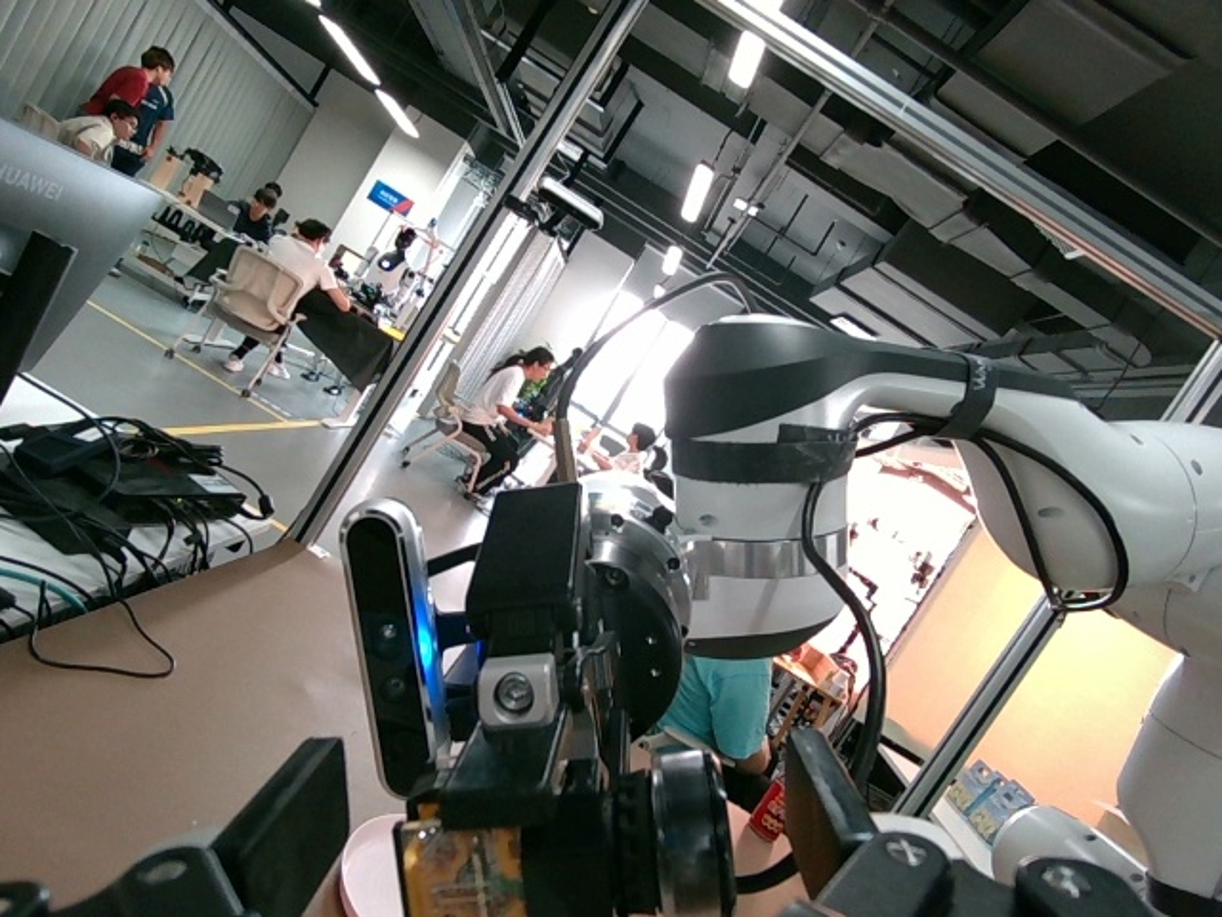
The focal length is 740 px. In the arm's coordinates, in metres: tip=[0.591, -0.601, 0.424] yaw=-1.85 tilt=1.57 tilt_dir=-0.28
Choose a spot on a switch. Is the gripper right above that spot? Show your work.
Switch: pixel (468, 872)
Going straight down, the gripper lands at: (557, 766)
Offset right in the image ≈ -0.005 m
Offset up in the image ≈ -0.008 m
Image right, in the arm's axes = (cos(yaw), sin(yaw)) = (cos(-1.85), sin(-1.85)) = (-0.276, -0.961)
Image up, in the arm's axes = (-sin(yaw), cos(yaw)) = (0.961, -0.276)
Move = offset right * image right + offset up * image up = -0.005 * (-0.276, -0.961) + (-0.008) * (0.961, -0.276) = (-0.006, 0.007) m
Goal = tip + move = (0.591, -0.601) + (-0.006, 0.007) = (0.585, -0.594) m
Length of the move = sqrt((-0.006)^2 + 0.007^2) = 0.009 m
Lined up (within 0.02 m)? 0.009 < 0.02, so yes
